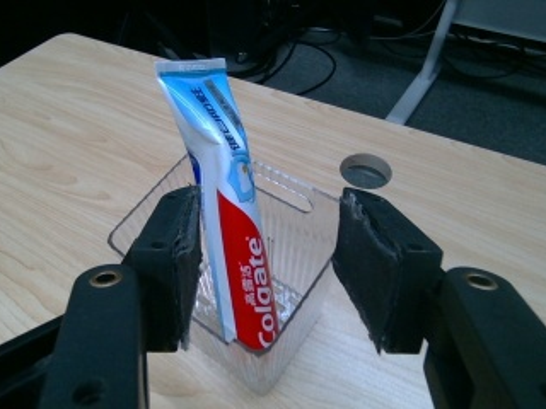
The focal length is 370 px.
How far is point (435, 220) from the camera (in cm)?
32.4
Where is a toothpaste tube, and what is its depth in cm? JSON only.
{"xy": [193, 80], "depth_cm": 19.8}
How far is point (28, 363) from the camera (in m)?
0.06
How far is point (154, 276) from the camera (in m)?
0.07
